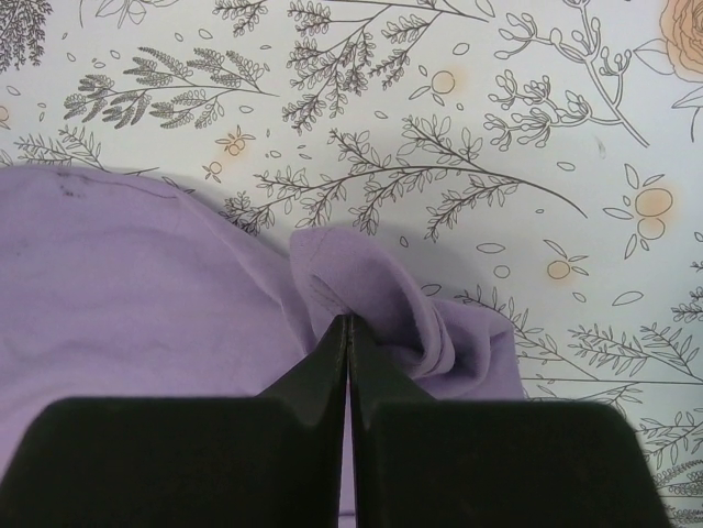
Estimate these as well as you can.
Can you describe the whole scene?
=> A piece of light purple fabric, possibly a garment, lies on a white surface decorated with drawings of leafy branches and small orange-tinted circles. Two dark gripper fingers come in from the bottom of the view, with their tips together at a raised fold of the fabric.
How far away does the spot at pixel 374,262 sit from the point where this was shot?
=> The depth is 0.158 meters.
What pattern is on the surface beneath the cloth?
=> It has dark line drawings of leafy sprigs and branches on white, with a few soft orange accents.
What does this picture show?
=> It shows a dark gripper at a bunched-up fold of purple cloth lying on a white surface with a botanical print.
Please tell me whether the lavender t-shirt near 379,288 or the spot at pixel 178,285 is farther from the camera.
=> The spot at pixel 178,285, by depth.
